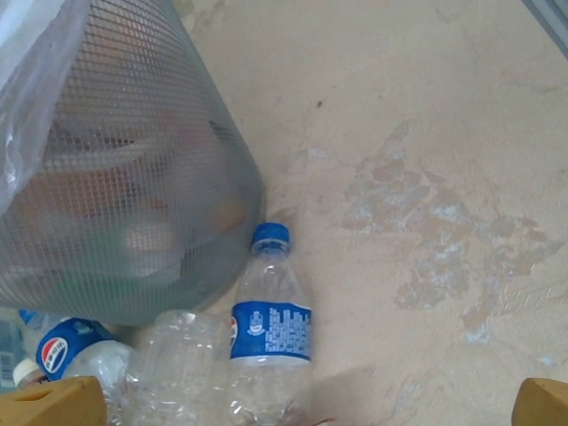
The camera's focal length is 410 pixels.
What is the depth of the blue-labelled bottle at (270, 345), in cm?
31.9
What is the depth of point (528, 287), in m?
0.310
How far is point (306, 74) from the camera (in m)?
0.430
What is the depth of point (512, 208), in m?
0.333
